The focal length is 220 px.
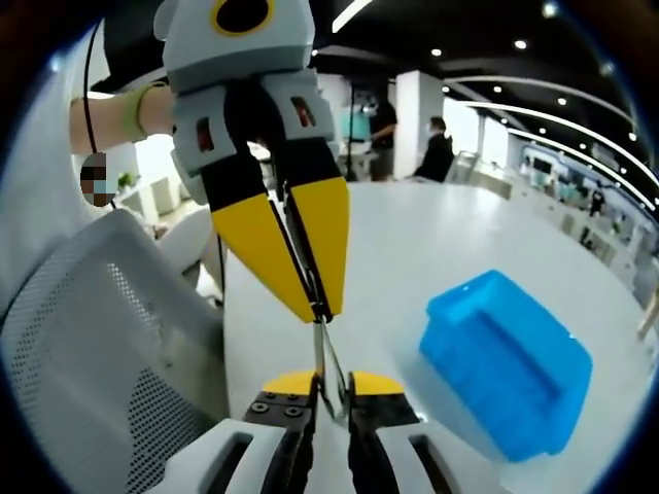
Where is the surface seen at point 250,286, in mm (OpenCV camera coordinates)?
(-101, 26, 258)

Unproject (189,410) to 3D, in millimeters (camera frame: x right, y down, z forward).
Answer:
(-115, 117, 120)

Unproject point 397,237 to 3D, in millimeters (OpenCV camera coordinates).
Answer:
(118, -51, 375)

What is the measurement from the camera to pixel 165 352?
0.441 ft

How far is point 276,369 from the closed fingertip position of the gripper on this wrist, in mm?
70

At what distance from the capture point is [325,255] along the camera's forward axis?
0.08 m

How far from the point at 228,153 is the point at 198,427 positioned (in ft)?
0.63

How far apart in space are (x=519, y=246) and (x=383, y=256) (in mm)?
369

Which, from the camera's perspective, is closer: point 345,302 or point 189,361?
point 189,361

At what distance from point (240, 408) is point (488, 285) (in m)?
0.27

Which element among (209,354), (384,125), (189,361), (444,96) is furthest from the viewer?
(444,96)

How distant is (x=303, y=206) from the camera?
76 mm

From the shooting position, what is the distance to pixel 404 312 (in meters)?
0.22

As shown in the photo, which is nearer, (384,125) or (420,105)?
(384,125)

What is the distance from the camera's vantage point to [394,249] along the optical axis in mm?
337

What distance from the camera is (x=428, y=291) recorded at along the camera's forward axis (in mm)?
251

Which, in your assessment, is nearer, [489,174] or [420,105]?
[489,174]

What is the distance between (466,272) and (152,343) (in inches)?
15.42

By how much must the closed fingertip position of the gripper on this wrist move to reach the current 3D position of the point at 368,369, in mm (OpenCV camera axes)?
(27, 26, 41)

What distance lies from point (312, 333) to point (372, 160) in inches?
98.62

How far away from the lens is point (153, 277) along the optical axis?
0.485 feet

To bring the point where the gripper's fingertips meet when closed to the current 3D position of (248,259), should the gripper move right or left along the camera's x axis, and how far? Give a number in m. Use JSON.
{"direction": "left", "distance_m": 0.032}

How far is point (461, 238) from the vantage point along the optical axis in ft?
1.27

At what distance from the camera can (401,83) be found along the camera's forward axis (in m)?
2.94

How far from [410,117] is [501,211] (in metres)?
3.62

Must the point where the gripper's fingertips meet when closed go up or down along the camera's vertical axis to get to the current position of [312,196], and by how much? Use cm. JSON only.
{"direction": "up", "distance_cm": 8.7}

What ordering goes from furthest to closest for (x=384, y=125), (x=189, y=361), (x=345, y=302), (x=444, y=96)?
(x=444, y=96) → (x=384, y=125) → (x=345, y=302) → (x=189, y=361)
